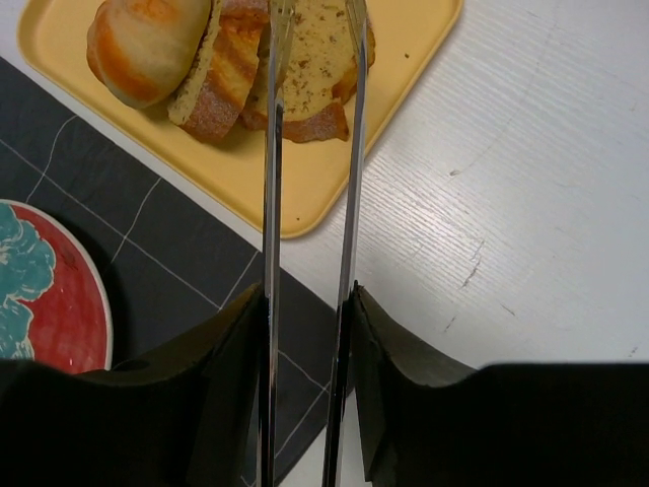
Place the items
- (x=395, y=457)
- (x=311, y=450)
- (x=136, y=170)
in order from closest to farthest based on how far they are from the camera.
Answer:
(x=395, y=457) → (x=311, y=450) → (x=136, y=170)

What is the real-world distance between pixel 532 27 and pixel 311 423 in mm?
302

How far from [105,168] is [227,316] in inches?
10.42

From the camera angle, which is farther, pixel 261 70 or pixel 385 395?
pixel 261 70

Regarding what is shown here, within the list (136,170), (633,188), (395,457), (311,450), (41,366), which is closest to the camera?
(41,366)

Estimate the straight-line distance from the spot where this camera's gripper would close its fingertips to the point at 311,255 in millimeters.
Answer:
133

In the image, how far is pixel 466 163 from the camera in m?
0.262

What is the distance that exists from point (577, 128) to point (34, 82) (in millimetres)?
416

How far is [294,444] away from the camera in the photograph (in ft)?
0.907

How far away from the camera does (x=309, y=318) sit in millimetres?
278

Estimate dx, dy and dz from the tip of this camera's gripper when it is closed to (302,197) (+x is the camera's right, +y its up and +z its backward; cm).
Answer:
(-0.9, 5.3, -13.2)

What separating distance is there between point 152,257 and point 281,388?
0.457 feet

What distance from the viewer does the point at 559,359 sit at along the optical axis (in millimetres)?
249

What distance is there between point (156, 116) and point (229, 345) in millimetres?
270

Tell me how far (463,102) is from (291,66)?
11.7 cm

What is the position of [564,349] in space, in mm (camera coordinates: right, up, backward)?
(151, -63, -248)

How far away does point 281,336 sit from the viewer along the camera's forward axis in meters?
0.282

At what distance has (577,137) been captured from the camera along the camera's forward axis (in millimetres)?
248

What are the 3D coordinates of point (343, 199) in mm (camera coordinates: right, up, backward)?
(13, 35, -278)

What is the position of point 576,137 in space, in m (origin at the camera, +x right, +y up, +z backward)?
(0.159, 0.071, -0.248)

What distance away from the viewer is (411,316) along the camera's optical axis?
26.7cm

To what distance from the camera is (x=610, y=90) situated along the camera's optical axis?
24.5 centimetres

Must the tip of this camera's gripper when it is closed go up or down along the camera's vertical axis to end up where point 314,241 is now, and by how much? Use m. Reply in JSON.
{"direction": "up", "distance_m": 0.022}

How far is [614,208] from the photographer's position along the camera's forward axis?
0.244 metres

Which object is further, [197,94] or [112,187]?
[112,187]

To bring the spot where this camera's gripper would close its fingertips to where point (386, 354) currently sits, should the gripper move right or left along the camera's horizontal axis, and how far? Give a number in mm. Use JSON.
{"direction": "right", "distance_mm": 19}

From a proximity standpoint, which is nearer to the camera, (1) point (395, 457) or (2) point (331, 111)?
(1) point (395, 457)
